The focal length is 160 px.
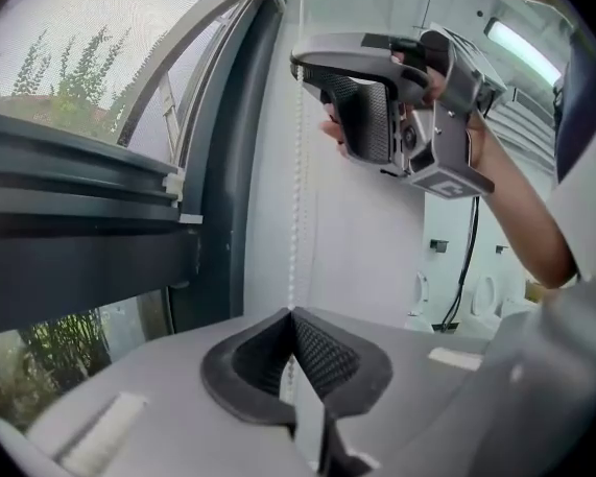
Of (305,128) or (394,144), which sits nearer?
(394,144)

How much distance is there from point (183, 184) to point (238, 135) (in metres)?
0.095

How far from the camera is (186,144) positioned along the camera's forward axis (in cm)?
14.0

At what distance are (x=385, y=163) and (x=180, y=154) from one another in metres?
0.213

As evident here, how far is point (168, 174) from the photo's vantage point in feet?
0.404

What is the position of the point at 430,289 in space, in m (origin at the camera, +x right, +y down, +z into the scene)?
(1.418, 0.556, 1.366)

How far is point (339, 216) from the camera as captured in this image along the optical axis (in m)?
0.191

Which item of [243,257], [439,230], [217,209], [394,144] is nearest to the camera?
[394,144]

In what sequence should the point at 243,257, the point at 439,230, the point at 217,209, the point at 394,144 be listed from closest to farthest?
the point at 394,144
the point at 217,209
the point at 243,257
the point at 439,230

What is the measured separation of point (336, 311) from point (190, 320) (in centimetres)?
22.7

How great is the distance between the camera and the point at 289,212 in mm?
203

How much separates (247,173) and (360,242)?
0.569 feet

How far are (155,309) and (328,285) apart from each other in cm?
29.4

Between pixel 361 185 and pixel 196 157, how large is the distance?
200 millimetres

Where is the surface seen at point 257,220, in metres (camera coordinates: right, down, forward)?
(-0.056, -0.024, 0.211)

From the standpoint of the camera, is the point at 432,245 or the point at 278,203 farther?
the point at 432,245

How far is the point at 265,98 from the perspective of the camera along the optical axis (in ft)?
0.650

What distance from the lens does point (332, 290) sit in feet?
0.650

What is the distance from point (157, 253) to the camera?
132 mm

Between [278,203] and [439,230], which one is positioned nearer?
[278,203]

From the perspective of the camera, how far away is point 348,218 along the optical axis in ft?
0.621

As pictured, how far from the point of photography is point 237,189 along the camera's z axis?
0.181m

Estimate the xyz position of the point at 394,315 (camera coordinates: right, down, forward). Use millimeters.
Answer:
(130, 105, 184)
